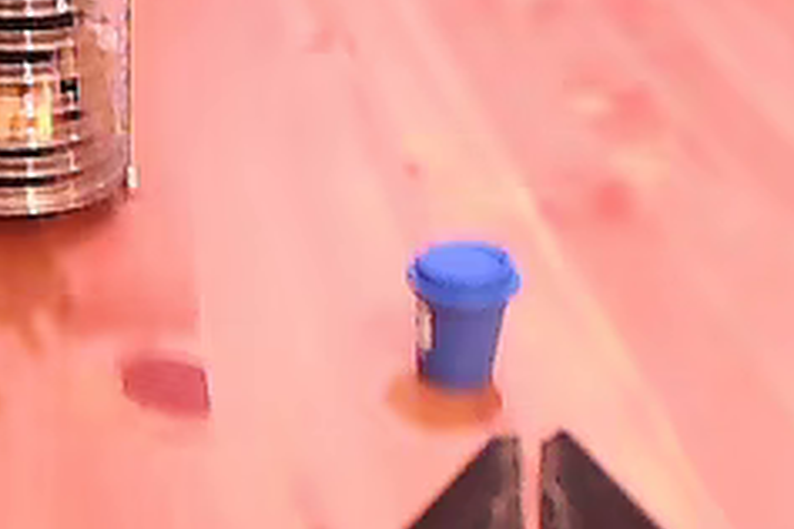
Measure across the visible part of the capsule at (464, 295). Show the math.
True size ≈ 4.7 cm
Endpoints: (464, 242), (464, 386)
Size in the image = 386 - 242 = 144 px
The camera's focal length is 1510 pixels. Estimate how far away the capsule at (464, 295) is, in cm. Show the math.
Depth = focal length × true size / size in the image = 1510 × 4.7 / 144 = 49.3 cm
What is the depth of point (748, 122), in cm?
72.0
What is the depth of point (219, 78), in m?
0.711
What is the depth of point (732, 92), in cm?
74.9
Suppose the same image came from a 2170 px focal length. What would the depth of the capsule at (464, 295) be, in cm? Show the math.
Depth = focal length × true size / size in the image = 2170 × 4.7 / 144 = 70.8 cm
